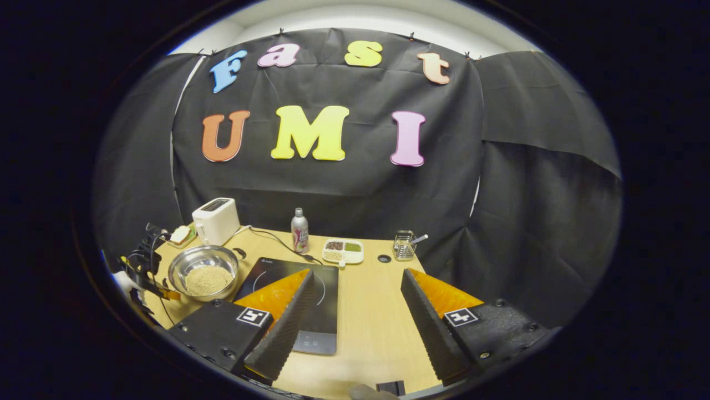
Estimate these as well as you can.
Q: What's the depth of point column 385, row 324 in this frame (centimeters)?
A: 37.2cm.
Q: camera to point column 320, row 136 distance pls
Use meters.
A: 0.791m.
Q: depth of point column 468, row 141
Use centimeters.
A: 75.0cm.
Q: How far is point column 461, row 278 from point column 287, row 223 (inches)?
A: 41.5in.
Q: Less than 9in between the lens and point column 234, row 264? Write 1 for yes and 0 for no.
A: 0
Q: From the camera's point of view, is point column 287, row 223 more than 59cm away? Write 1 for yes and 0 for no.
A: 1
